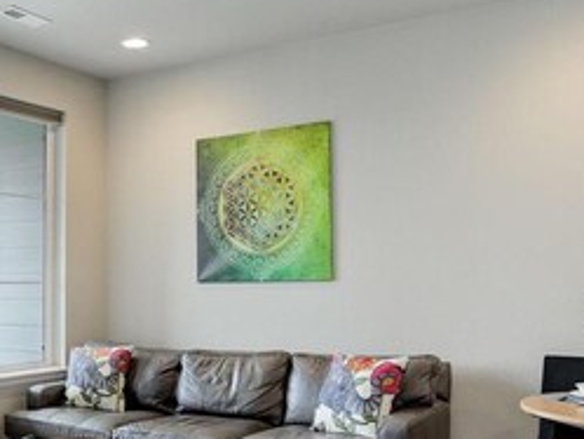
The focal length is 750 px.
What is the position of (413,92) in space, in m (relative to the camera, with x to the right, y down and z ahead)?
(0.64, -0.68, 4.44)

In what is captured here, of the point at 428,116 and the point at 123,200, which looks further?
the point at 123,200

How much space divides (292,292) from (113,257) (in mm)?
1413

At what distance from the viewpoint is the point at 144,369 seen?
4.48m

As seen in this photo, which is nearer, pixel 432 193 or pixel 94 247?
pixel 432 193

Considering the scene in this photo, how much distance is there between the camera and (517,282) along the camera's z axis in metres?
4.11

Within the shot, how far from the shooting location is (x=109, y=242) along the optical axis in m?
5.26

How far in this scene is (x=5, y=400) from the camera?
434cm

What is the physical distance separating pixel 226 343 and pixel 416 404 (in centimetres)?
141

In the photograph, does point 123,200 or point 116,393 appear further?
point 123,200

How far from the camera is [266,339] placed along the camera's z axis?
468cm

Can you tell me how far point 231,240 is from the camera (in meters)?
4.78

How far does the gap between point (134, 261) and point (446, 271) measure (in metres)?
2.11

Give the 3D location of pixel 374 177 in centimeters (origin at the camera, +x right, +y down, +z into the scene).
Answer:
(44, -22, 449)

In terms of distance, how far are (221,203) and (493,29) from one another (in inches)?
71.1

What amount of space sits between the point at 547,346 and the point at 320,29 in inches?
84.5

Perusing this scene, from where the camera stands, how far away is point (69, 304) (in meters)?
4.87

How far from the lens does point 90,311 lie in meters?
5.05

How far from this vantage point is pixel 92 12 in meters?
4.09

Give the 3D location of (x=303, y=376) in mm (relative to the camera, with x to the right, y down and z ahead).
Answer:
(54, 881, 4149)

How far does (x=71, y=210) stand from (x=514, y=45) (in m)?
2.83
